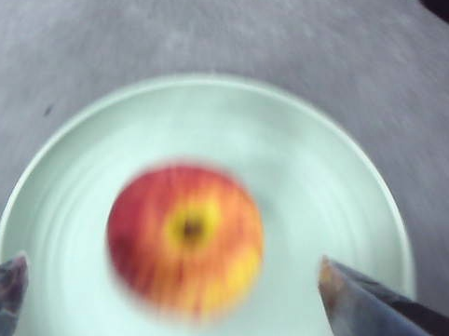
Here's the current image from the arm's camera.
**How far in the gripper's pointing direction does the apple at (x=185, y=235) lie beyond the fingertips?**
29mm or so.

